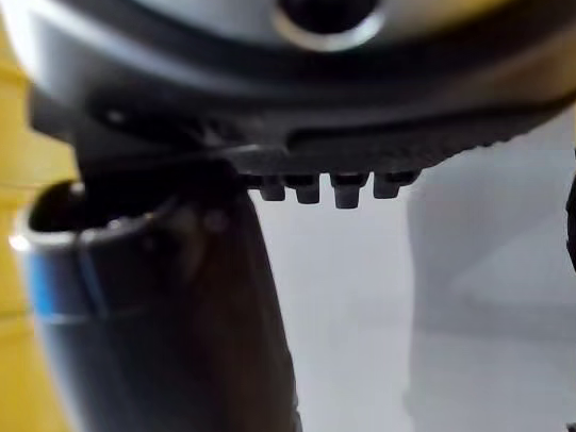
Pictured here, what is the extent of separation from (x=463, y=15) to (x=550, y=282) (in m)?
0.151

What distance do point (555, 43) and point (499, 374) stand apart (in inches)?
6.23

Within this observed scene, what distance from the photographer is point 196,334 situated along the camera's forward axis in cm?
4.9

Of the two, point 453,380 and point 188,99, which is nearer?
point 188,99

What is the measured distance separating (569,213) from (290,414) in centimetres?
10.8

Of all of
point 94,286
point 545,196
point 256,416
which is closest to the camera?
point 94,286

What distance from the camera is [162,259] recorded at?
0.042m

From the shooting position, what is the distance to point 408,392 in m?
0.165

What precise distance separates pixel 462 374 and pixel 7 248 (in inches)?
8.00

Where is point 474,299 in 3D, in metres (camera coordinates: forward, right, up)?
(0.155, 0.092, -0.041)

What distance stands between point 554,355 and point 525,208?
0.069 m

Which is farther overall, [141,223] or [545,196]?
[545,196]

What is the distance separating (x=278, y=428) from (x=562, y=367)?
14.6cm

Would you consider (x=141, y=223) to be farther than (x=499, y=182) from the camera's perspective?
No

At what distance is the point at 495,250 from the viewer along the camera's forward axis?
0.152 m

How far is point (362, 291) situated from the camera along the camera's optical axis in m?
0.172

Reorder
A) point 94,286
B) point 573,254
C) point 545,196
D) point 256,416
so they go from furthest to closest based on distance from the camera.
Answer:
point 545,196, point 573,254, point 256,416, point 94,286

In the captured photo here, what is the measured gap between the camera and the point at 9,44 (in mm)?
133

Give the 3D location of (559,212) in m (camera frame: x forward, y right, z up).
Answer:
(0.141, 0.122, 0.002)

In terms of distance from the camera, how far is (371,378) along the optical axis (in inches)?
6.71

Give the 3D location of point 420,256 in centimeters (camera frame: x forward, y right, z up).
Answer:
(16.2, 6.8, -2.1)

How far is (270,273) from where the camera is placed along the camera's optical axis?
6.2 centimetres

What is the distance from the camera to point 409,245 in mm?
164
